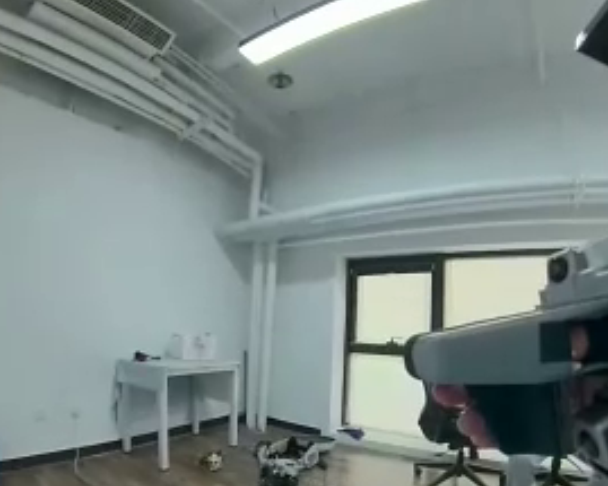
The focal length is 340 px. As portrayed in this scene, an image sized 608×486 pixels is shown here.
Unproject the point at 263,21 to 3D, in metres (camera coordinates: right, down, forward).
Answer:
(-0.324, -1.814, 2.670)

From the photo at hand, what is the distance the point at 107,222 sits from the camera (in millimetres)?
2591

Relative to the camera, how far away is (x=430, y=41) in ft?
8.963

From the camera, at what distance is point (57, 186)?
2.281 m

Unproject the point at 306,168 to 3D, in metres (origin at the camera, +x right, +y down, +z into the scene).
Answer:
(0.022, -0.800, 3.719)

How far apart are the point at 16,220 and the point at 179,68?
1748mm

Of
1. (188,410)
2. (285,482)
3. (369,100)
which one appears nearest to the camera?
(285,482)

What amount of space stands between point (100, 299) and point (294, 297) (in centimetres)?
187.8

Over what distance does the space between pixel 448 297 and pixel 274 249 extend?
71.43 inches

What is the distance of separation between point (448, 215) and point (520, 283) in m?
0.868

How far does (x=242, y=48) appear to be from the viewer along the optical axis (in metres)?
2.227

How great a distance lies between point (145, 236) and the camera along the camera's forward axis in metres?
2.886

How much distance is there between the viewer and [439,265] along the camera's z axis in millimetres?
3027

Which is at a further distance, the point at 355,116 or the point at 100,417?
the point at 355,116

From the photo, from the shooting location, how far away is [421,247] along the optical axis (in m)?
3.076

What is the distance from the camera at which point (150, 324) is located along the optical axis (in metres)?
2.747

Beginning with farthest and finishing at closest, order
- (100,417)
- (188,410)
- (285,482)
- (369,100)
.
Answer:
(369,100)
(188,410)
(100,417)
(285,482)

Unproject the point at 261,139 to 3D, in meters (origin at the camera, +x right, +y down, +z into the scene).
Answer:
(-0.492, -1.214, 4.021)

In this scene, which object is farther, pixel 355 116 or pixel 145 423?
pixel 355 116

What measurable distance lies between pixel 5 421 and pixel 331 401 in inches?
106.44

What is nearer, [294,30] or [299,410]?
[294,30]

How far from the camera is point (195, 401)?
294.4 cm

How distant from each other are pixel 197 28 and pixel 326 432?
3.824 m
